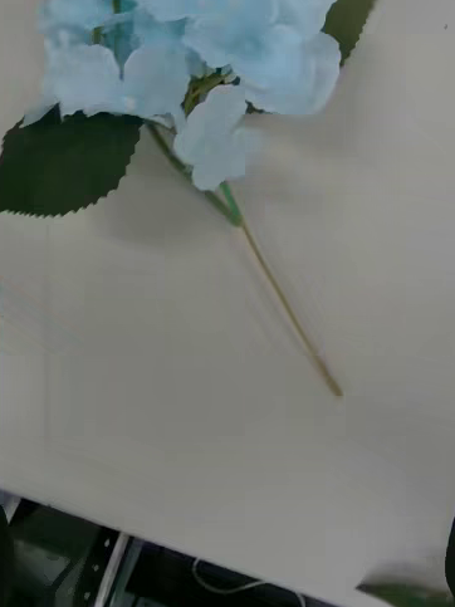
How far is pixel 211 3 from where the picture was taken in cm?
18.2

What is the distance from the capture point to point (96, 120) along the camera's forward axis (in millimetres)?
230

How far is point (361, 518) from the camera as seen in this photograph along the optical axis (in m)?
0.418

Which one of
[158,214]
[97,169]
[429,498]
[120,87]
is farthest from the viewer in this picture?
[429,498]

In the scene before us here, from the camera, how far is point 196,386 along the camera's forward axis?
0.391 m

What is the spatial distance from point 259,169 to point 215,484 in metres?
0.279

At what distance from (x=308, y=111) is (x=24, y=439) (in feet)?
1.317

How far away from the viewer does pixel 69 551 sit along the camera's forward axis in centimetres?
67.3

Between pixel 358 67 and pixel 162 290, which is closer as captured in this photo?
pixel 358 67

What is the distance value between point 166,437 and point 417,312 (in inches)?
9.07

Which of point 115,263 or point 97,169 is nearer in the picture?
point 97,169

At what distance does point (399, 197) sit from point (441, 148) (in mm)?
35

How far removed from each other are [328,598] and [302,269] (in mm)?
340

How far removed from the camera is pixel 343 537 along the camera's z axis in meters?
0.434

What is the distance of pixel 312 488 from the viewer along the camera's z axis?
41.4 centimetres

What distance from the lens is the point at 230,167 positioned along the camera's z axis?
0.236 meters

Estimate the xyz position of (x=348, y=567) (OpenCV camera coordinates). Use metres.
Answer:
(0.108, 0.234, 0.450)

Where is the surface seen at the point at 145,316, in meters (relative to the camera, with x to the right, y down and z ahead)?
(-0.062, 0.009, 0.370)

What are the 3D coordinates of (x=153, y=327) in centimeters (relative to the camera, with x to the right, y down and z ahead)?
(-5.5, 1.8, 37.3)

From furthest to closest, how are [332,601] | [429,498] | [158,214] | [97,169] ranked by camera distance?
[332,601]
[429,498]
[158,214]
[97,169]

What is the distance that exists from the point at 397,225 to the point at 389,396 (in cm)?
12.8

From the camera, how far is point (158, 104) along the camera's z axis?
20.9cm

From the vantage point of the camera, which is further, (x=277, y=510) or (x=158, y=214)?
(x=277, y=510)
